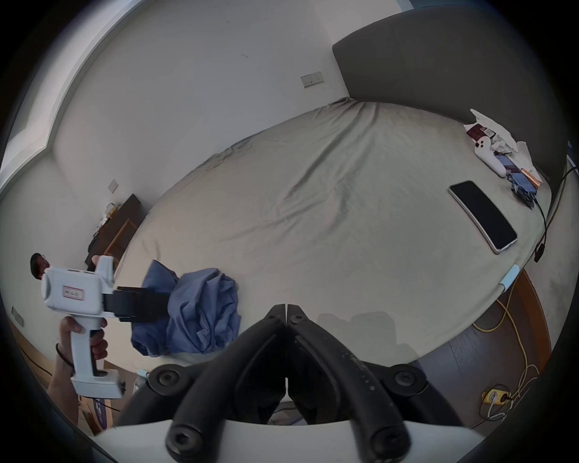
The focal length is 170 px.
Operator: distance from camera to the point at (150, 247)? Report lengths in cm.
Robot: Approximately 58.9 centimeters
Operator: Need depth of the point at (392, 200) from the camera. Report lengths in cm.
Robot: Approximately 26.6 centimeters
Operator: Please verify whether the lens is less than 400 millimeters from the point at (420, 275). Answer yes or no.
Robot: Yes
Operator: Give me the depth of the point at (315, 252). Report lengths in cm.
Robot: Approximately 26.1 centimeters
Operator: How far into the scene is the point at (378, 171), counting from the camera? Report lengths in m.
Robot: Approximately 0.333 meters
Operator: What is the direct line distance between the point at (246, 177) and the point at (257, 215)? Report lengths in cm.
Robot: Approximately 26.9 centimeters
